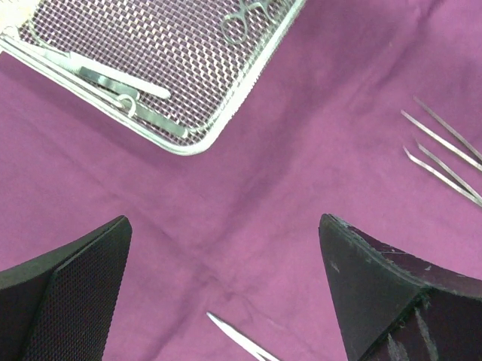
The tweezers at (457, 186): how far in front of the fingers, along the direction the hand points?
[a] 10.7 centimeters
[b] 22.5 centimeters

[a]

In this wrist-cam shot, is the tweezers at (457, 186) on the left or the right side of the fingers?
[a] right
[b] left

[a]

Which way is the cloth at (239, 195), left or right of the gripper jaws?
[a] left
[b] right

[b]

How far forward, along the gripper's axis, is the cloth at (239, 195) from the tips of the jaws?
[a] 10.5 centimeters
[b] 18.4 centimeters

[a]

